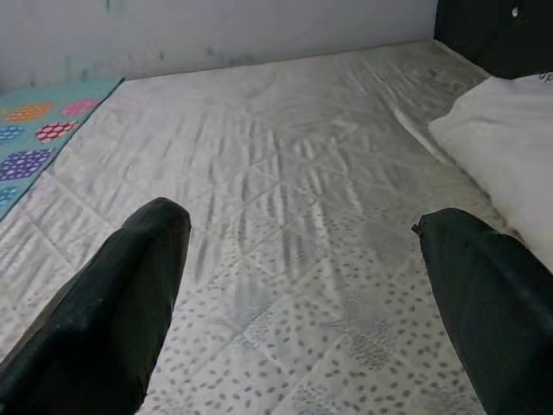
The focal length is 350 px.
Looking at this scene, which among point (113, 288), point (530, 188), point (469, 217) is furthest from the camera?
point (530, 188)

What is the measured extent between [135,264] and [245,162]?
2.448 ft

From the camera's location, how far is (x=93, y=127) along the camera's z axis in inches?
41.82

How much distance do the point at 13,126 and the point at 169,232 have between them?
1342mm

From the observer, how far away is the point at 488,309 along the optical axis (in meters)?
0.073

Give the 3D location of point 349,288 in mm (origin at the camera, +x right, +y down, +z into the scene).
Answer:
(104, 123, 509)

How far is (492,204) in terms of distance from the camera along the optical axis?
2.045ft

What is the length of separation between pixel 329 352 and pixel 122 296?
42.3cm

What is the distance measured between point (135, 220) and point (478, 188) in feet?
2.336

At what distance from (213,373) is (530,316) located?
434 mm

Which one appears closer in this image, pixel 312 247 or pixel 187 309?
pixel 187 309

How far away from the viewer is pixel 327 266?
54.4 centimetres

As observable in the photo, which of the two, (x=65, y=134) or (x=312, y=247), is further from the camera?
(x=65, y=134)

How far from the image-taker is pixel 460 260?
0.083 m

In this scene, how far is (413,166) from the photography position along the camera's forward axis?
0.731m

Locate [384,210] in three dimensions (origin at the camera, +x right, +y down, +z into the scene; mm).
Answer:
(193, 12, 634)

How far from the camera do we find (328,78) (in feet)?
3.782

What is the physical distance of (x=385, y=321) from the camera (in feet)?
1.519

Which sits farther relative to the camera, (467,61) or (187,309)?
(467,61)

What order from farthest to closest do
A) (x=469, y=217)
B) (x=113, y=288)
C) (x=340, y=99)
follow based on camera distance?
(x=340, y=99) > (x=469, y=217) > (x=113, y=288)

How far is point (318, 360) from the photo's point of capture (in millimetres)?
431

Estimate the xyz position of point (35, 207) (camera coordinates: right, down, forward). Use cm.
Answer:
(-52.9, 0.9, 76.5)

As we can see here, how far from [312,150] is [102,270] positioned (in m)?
0.776
